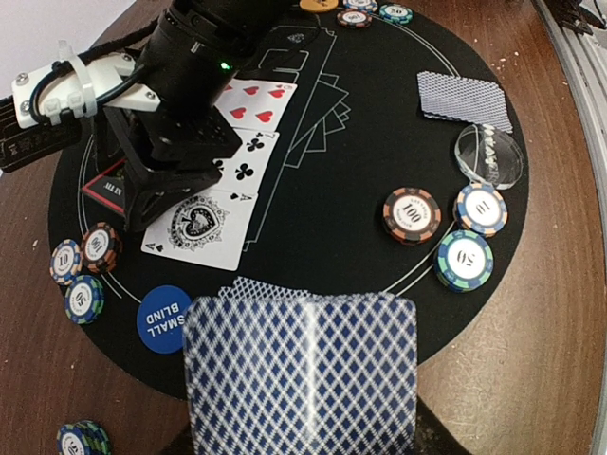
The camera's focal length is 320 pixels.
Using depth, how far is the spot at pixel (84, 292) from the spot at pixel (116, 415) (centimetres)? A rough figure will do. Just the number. 10
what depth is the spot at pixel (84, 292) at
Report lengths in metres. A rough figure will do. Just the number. 0.21
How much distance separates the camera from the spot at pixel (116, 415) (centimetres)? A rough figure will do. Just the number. 18
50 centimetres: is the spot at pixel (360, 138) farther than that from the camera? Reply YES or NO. NO.
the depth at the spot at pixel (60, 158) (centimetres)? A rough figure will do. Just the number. 28
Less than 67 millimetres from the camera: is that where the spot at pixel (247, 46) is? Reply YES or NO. NO.
